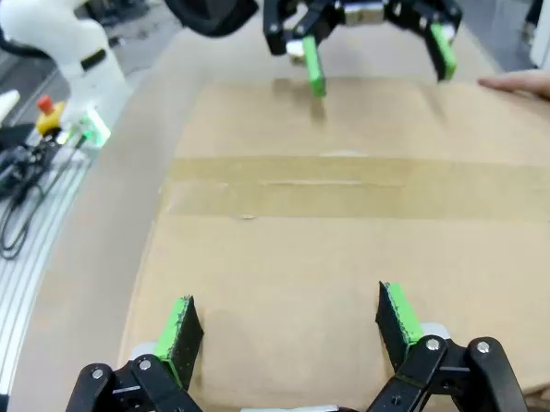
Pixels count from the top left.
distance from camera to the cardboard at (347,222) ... 17.7cm
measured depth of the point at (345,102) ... 24.0cm
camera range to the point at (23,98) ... 242.0cm
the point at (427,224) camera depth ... 17.0cm
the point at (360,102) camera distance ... 23.9cm
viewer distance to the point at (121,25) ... 302.6cm
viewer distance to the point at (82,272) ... 29.9cm
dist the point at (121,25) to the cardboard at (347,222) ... 386.2cm
